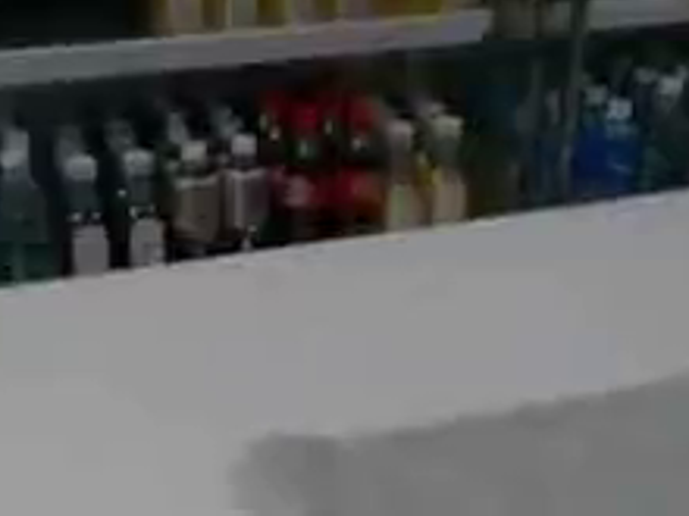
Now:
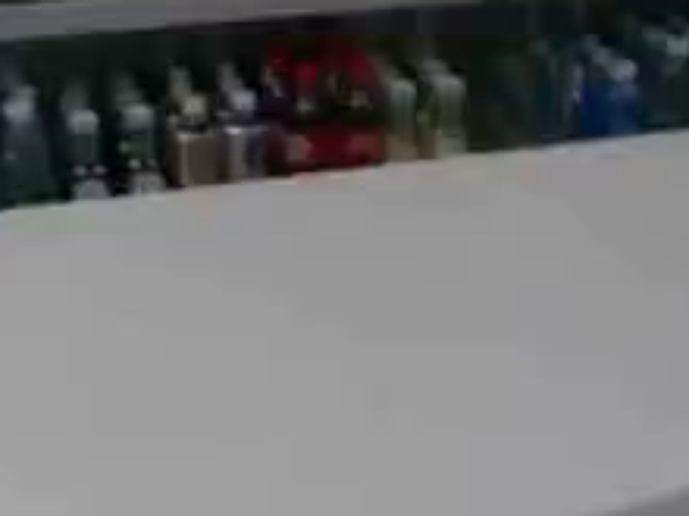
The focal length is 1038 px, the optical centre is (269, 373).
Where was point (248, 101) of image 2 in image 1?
[247, 145]
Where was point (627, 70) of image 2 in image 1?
[622, 108]
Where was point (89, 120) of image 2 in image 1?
[85, 166]
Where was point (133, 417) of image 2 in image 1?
[249, 512]
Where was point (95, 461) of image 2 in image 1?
out of view
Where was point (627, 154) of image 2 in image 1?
out of view
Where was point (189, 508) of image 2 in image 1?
out of view
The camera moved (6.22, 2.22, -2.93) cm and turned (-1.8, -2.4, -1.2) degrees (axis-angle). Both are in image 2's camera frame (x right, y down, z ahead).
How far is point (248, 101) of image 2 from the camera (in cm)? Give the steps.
Same point in image 1: (247, 145)
Lens distortion: small
With the camera's turn undone = (247, 145) rotated by (1.8, 2.4, 1.2) degrees = (296, 111)
Shift in x = 296 - 248 = 48 px
Pixels from centre = 296 - 269 = 27 px
Depth = (focal length * move right - pixels from centre * move ahead) / shift = (1038 * 6.22 - 27 * (-2.93)) / 48 = (6456.36 - (-79.11)) / 48 = 6535.47 / 48 = 136.2 cm
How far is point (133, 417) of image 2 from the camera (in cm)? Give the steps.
Same point in image 1: (249, 512)
Lens distortion: small
With the camera's turn undone = (249, 512) rotated by (1.8, 2.4, 1.2) degrees = (290, 479)
Shift in x = 290 - 133 = 157 px
Pixels from centre = 290 - 269 = 21 px
Depth = (focal length * move right - pixels from centre * move ahead) / shift = (1038 * 6.22 - 21 * (-2.93)) / 157 = (6456.36 - (-61.53)) / 157 = 6517.89 / 157 = 41.5 cm
